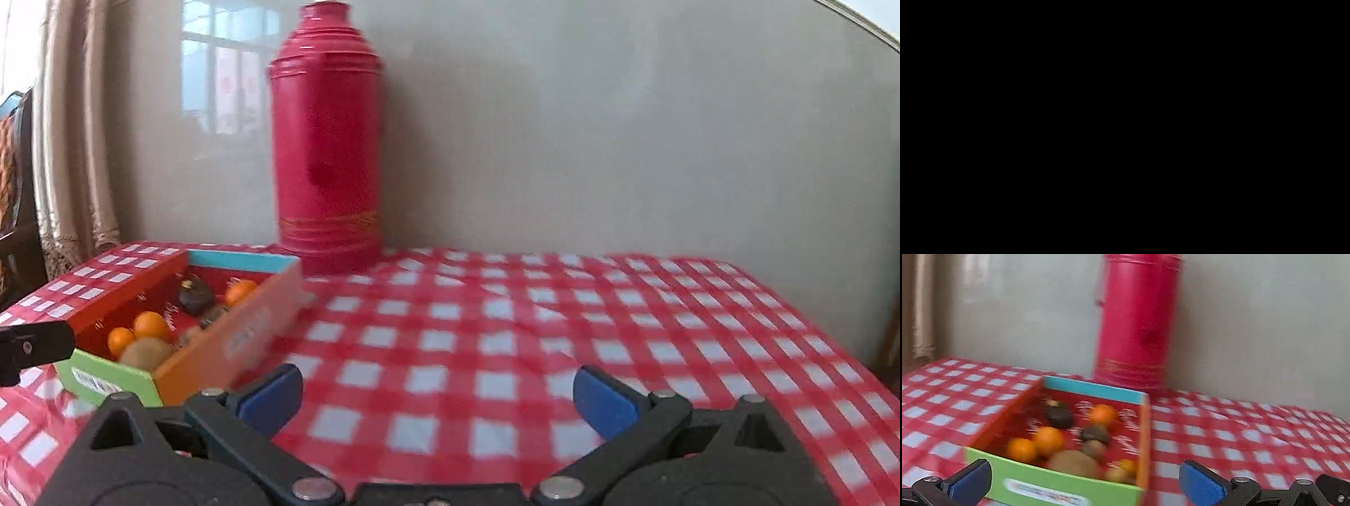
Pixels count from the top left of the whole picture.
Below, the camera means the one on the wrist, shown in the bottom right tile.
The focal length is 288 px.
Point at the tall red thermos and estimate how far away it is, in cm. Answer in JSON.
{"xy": [1138, 300], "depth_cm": 46.5}
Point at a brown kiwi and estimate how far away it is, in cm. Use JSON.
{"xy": [1074, 464], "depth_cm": 27.1}
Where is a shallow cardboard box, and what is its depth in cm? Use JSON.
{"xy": [1064, 494], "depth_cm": 23.6}
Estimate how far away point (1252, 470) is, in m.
0.35
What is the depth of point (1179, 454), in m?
0.38
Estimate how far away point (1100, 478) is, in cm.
26.8
